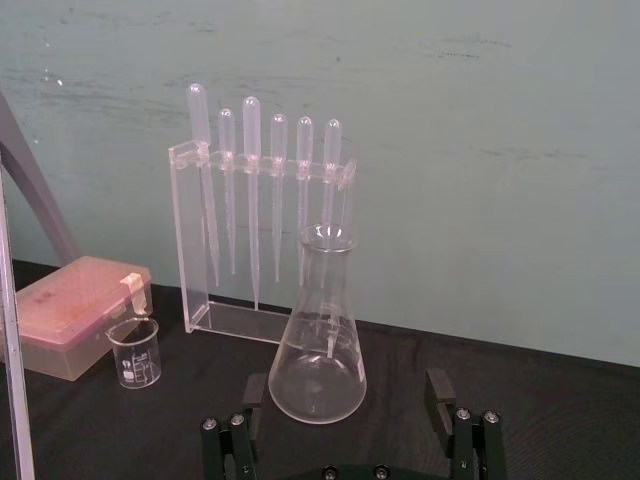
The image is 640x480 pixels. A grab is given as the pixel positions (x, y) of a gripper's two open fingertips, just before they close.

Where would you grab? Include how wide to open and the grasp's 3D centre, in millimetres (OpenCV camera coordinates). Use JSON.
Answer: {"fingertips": [[99, 366], [174, 346]], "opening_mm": 61, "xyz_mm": [-163, 97, 345]}

